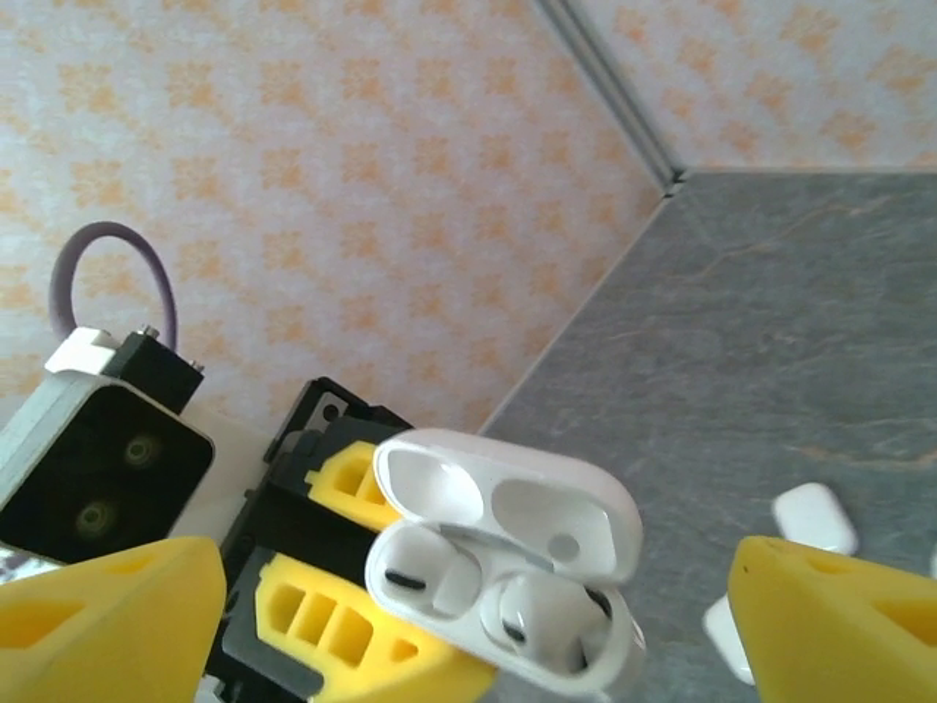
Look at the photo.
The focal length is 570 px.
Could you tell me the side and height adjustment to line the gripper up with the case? 0.6 cm right, then 1.7 cm down.
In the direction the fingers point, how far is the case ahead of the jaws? Approx. 1.6 cm.
